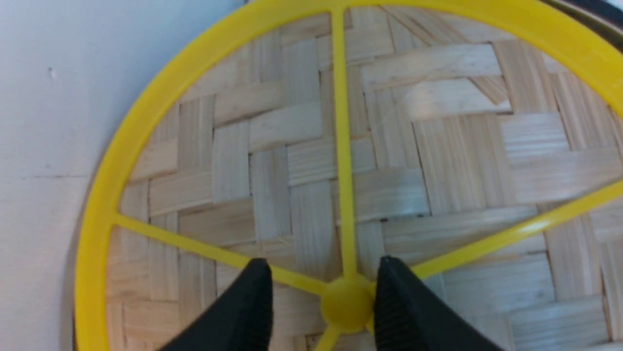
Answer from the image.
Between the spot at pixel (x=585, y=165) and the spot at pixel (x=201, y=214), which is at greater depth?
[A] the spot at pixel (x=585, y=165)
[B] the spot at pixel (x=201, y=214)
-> B
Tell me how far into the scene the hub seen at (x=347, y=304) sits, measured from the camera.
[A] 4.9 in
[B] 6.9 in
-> A
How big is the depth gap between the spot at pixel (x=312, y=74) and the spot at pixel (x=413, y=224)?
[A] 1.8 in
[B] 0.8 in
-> B
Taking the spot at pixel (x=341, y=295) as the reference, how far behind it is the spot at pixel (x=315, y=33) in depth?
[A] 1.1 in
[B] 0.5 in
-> A
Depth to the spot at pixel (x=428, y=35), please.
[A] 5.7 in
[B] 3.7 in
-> A
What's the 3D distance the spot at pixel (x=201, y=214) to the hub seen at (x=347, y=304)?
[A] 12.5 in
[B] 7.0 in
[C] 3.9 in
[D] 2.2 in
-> D
